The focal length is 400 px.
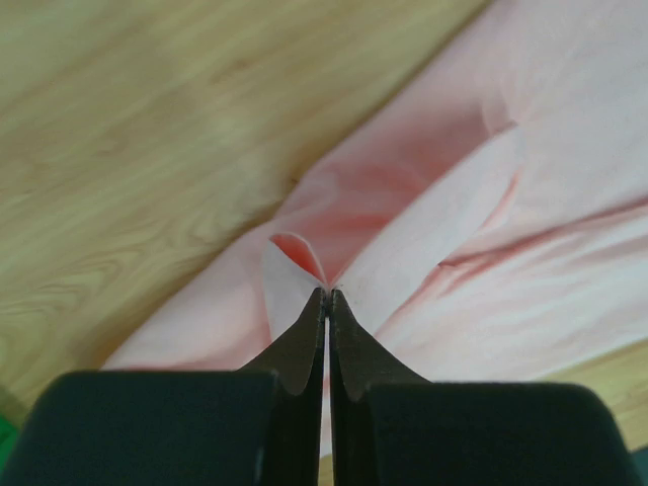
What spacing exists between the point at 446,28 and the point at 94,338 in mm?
289

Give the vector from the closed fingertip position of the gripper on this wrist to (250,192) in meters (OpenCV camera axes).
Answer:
(-0.046, -0.052, 0.083)

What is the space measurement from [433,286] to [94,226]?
215 millimetres

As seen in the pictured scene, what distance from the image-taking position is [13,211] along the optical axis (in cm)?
22.4

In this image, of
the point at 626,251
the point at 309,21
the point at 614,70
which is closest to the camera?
the point at 309,21

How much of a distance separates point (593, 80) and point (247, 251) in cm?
22.3

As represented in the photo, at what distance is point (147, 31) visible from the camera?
0.632 ft

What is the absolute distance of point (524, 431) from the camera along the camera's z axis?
0.100 ft

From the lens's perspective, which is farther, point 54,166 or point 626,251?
point 626,251

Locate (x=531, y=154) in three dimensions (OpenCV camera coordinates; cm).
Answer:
(11.9, -5.5, 23.4)

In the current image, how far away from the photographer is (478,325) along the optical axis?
0.283m

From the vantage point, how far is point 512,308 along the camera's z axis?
28.0 centimetres

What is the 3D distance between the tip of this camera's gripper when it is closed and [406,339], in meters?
0.152

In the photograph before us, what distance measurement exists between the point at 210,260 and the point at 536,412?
0.236 m

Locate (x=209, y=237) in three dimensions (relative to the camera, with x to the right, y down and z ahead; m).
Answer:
(-0.075, -0.005, 0.242)

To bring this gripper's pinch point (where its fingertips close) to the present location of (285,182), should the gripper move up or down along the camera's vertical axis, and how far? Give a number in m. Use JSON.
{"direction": "up", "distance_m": 0.057}

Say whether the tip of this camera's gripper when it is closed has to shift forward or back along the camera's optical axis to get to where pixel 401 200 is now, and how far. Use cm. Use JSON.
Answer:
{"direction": "forward", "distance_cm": 8.9}

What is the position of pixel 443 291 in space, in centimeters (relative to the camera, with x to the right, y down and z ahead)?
(7.7, 3.1, 26.8)

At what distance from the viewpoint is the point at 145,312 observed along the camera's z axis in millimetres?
260

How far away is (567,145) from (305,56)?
16.2cm

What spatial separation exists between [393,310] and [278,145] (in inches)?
4.76

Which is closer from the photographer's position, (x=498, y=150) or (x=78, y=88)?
(x=78, y=88)

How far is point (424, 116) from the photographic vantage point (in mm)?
219

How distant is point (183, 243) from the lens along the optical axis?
0.242m

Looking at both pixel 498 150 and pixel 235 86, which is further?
pixel 498 150

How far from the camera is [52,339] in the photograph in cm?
26.3

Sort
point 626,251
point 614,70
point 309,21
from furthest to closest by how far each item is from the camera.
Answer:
point 626,251
point 614,70
point 309,21
